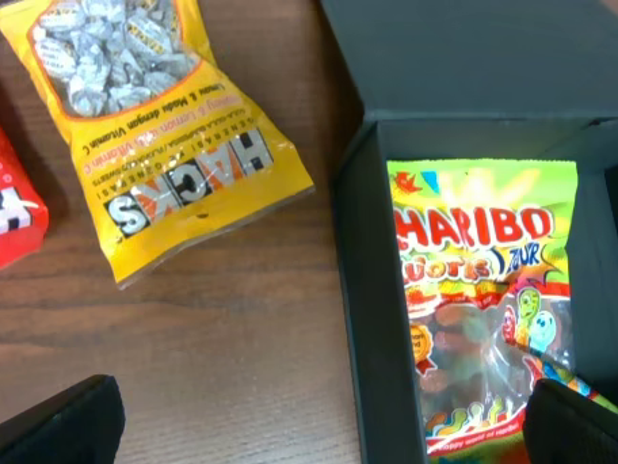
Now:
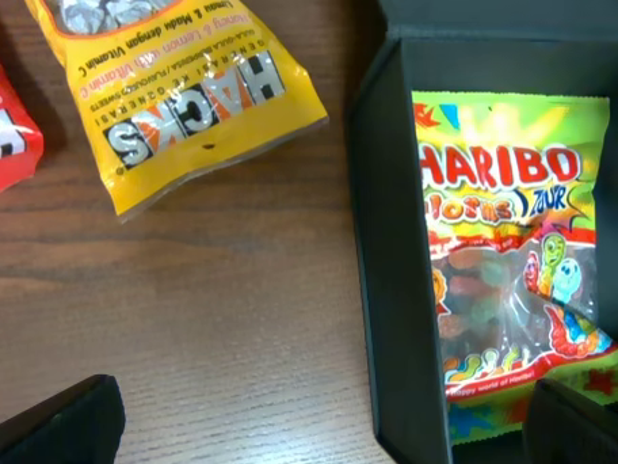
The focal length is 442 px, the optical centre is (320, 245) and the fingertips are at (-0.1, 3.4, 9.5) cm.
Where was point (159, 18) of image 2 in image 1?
[157, 101]
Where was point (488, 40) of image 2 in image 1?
[458, 119]
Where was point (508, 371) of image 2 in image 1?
[494, 424]
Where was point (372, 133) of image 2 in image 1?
[355, 201]
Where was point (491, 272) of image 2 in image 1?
[473, 327]
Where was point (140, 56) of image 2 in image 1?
[139, 135]
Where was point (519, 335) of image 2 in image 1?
[502, 388]
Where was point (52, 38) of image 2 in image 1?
[58, 119]
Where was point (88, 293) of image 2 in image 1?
[86, 357]
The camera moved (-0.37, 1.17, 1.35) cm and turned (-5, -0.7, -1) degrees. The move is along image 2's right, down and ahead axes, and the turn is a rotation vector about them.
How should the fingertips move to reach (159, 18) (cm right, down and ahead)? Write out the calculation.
In image 1: (157, 101)
Lens distortion: small
With the camera's turn undone = (157, 101) rotated by (5, 0.7, 1) degrees = (161, 55)
Shift in y = 55 - 18 = 37 px
Pixels from centre = 55 - 245 = -190 px
Depth = (focal length × move down - pixels from centre × move ahead) / shift = (442 × 1.17 - (-190) × 1.35) / 37 = (517.14 - (-256.5)) / 37 = 773.64 / 37 = 20.9 cm
Right of the camera ≈ -7.7 cm
Down from the camera ≈ -10.9 cm
Offset = (right, down, depth) - fingertips = (-7.7, -10.9, 20.9) - (-0.1, 3.4, 9.5) = (-7.6, -14.3, 11.4) cm
Is that point where the fingertips would close? no
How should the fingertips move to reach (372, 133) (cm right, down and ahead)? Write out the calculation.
In image 1: (355, 201)
Lens distortion: small
With the camera's turn undone = (355, 201) rotated by (5, 0.7, 1) degrees = (362, 162)
Shift in y = 162 - 133 = 29 px
Pixels from centre = 162 - 245 = -83 px
Depth = (focal length × move down - pixels from centre × move ahead) / shift = (442 × 1.17 - (-83) × 1.35) / 29 = (517.14 - (-112.05)) / 29 = 629.19 / 29 = 21.7 cm
Right of the camera = (x - centre x) × depth / focal length = (372 - 320) × 21.7 / 442 = 2.6 cm
Down from the camera = (y - centre y) × depth / focal length = (133 - 245) × 21.7 / 442 = -5.5 cm
Offset = (right, down, depth) - fingertips = (2.6, -5.5, 21.7) - (-0.1, 3.4, 9.5) = (2.7, -8.9, 12.2) cm
Is that point where the fingertips would close? no
